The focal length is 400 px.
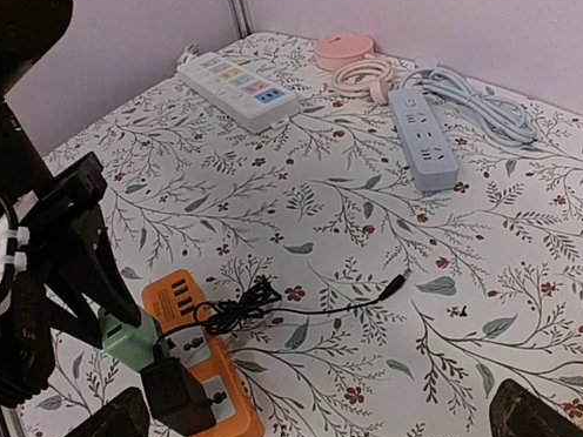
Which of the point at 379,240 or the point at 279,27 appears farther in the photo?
the point at 279,27

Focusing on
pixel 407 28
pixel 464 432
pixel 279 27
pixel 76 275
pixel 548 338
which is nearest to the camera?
pixel 76 275

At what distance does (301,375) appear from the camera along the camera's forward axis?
28.6cm

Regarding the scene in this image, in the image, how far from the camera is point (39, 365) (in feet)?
0.396

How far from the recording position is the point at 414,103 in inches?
18.07

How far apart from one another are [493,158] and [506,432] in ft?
1.276

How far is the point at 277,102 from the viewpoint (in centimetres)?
51.6

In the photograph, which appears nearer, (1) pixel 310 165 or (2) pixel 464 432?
(2) pixel 464 432

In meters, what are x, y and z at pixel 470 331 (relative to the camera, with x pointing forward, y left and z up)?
(0.279, -0.136, -0.088)

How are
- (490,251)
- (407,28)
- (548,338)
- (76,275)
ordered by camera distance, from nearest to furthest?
(76,275), (548,338), (490,251), (407,28)

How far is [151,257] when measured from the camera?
0.403m

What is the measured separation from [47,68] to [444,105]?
26.75 inches

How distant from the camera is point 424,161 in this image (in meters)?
0.382

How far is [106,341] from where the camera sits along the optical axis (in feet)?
0.745

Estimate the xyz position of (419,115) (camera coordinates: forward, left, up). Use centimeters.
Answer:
(43.9, -14.7, 11.9)

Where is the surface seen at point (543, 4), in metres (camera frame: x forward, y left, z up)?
(0.381, -0.312, 0.267)

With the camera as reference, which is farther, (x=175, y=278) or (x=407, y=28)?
(x=407, y=28)

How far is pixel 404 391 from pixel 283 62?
0.588 meters

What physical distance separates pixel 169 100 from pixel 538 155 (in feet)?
1.919

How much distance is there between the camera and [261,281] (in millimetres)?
356

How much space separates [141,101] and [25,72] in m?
0.603

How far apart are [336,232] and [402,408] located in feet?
0.583

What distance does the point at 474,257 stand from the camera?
0.324m
